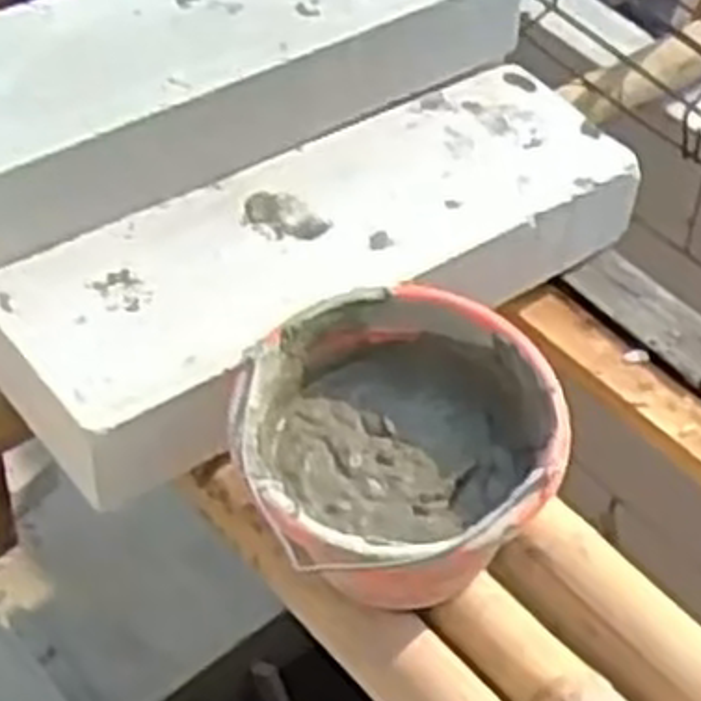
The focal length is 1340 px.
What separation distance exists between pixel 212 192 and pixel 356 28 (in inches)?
7.47

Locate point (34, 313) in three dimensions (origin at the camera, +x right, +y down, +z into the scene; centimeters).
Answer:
(-24.4, -2.9, 106.8)

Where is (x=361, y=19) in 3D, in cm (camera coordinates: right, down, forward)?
(1.1, -29.0, 118.1)

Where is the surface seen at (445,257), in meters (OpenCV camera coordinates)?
(0.081, -0.080, 1.143)

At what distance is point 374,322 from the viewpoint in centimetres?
103.8

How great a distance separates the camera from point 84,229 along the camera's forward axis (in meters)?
1.13

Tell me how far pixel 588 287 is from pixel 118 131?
46.5 cm

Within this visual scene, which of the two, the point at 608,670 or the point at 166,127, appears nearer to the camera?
the point at 608,670

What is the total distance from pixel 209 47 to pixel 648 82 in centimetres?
57.1

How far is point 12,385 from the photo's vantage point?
110.1cm

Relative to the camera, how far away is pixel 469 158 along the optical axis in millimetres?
1234

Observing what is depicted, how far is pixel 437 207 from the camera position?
1173 millimetres

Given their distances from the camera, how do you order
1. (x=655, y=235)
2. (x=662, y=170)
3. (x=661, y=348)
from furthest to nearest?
(x=655, y=235) → (x=662, y=170) → (x=661, y=348)

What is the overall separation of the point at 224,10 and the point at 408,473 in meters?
0.47

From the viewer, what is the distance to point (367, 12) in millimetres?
1190

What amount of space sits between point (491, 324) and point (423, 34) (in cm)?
33.6

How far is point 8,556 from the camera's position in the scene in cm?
281.3

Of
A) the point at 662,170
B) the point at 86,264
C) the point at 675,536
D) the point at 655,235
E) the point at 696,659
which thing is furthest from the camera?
the point at 675,536

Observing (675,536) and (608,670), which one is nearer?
(608,670)

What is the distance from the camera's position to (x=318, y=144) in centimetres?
120.6

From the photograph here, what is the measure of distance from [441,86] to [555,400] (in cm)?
43.7

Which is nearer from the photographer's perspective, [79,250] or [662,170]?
[79,250]

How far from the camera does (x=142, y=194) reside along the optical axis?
1.15 m
